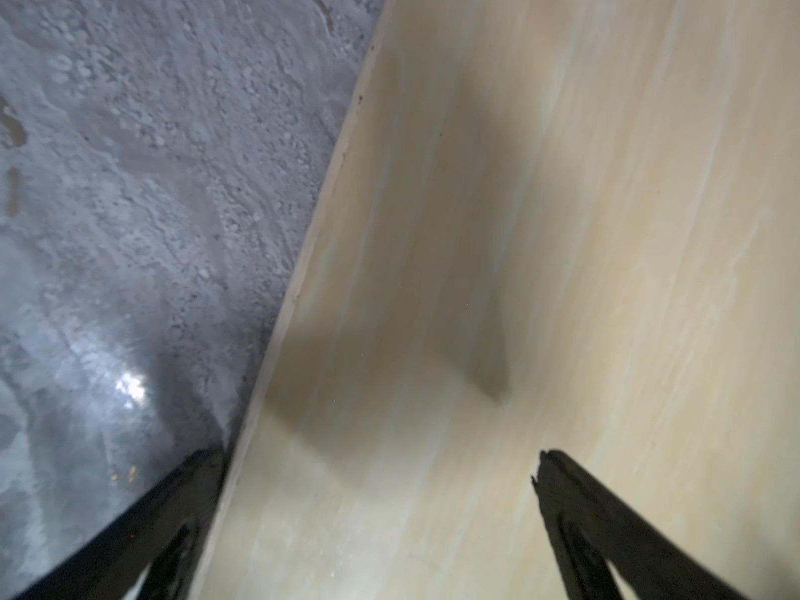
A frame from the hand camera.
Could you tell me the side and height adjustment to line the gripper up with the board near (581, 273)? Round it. 7 centimeters right, 4 centimeters up.
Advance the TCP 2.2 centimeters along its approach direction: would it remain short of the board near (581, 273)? Yes.
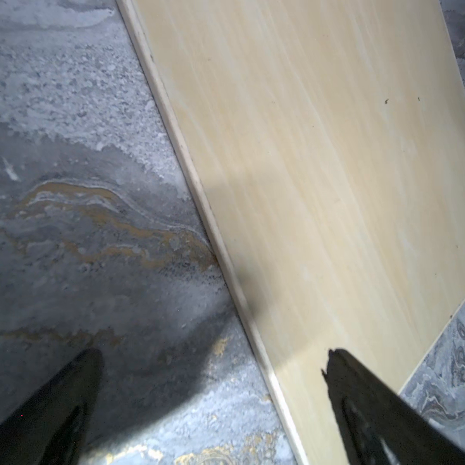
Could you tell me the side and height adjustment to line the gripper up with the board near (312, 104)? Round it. 6 centimeters right, 8 centimeters up.
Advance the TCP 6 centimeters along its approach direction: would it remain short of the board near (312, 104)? Yes.
